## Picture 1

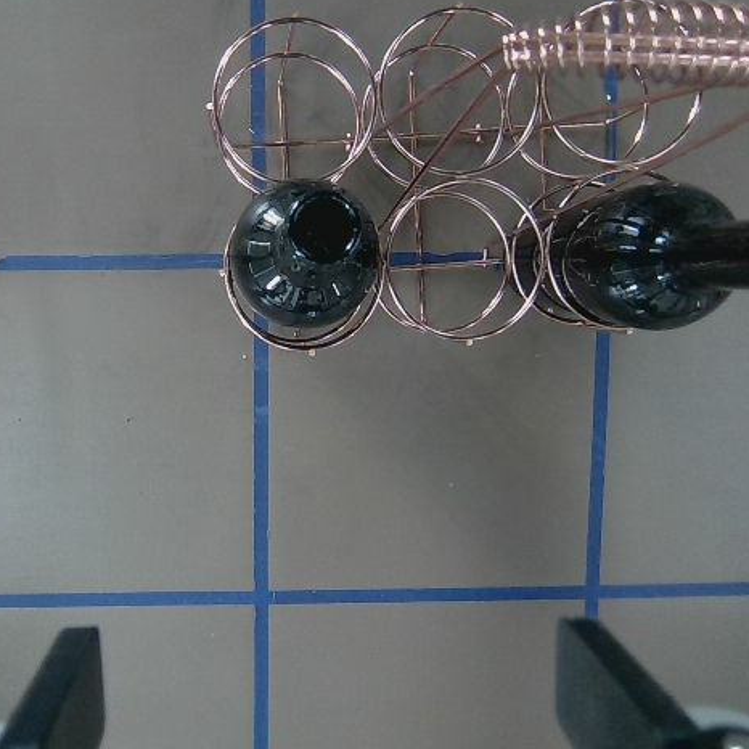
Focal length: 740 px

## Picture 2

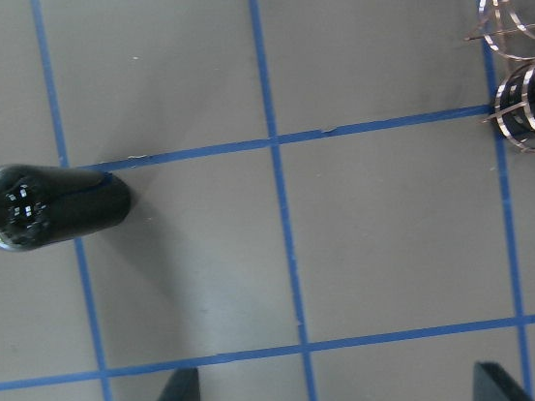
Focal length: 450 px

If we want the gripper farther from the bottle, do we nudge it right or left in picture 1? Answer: left
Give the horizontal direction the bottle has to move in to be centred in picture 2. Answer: right
